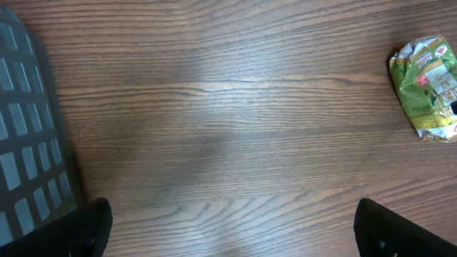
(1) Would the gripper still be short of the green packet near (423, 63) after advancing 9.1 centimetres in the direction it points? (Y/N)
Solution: Y
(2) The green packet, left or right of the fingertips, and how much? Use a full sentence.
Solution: To line the gripper up with the green packet, it needs to move 24.2 centimetres to the right.
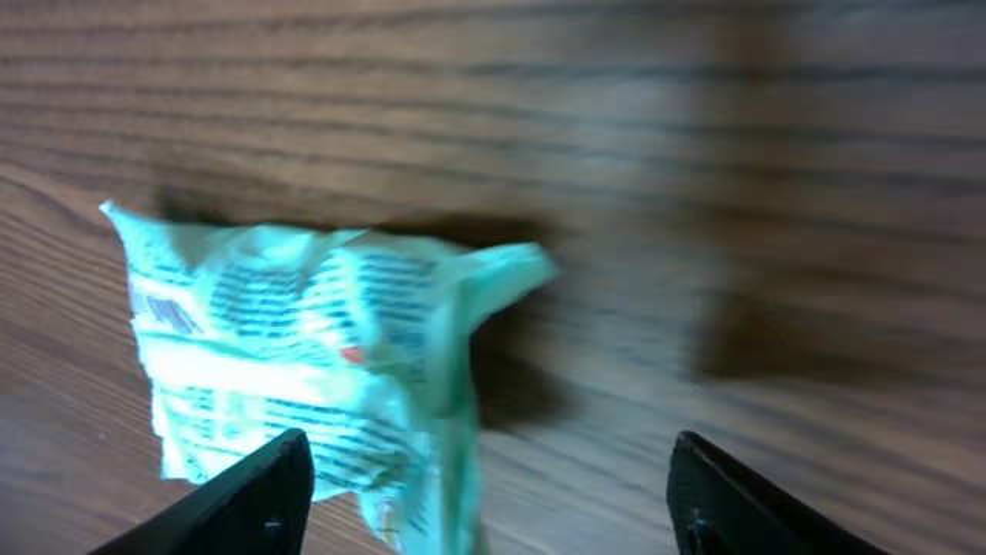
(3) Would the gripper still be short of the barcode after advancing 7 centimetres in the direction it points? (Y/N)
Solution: N
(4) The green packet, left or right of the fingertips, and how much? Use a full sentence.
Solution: To line the gripper up with the green packet, it needs to move 4.1 centimetres to the left.
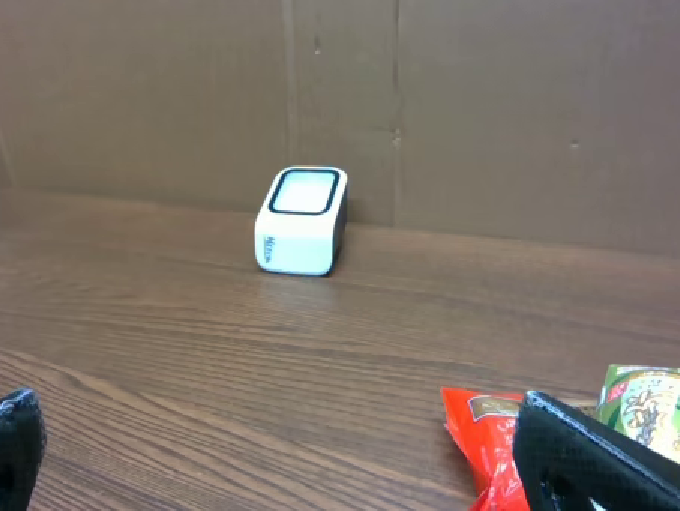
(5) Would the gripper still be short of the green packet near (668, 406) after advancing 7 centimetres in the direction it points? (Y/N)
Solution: Y
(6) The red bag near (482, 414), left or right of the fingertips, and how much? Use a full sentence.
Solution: To line the gripper up with the red bag, it needs to move 12.2 centimetres to the right.
